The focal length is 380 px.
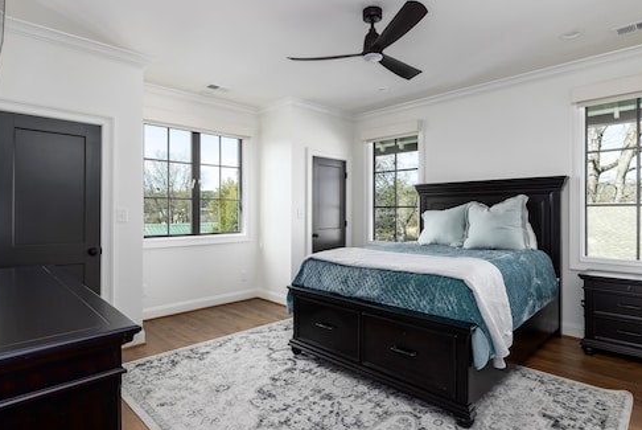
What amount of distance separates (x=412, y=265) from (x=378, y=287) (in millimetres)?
280

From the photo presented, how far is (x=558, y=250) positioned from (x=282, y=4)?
3291 mm

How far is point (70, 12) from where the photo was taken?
281 cm

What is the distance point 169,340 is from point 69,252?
1.16 metres

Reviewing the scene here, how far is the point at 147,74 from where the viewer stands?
4096 mm

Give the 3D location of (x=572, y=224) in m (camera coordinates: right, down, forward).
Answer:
(2.46, 0.09, 3.60)

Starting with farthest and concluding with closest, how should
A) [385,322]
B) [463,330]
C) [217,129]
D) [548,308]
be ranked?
[217,129] > [548,308] > [385,322] > [463,330]

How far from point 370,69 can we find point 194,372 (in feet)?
10.3

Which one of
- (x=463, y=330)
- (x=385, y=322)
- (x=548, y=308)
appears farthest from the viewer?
(x=548, y=308)

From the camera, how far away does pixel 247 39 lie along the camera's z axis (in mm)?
3190

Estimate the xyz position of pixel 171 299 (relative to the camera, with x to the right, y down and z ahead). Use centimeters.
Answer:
(-173, 98, 458)

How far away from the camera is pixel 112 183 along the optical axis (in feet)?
11.4

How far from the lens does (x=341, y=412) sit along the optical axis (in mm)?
2334

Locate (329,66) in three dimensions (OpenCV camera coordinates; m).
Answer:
(0.09, -1.46, 3.76)

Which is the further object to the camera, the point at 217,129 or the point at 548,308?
the point at 217,129

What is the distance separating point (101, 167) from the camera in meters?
3.44

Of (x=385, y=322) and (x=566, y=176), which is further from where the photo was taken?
(x=566, y=176)

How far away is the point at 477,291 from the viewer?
7.10 feet

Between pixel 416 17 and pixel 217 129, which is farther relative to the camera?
pixel 217 129

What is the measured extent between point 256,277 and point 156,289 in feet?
4.45

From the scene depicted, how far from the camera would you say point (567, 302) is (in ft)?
11.9

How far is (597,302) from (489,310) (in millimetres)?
1657

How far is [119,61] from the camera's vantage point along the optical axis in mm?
3472
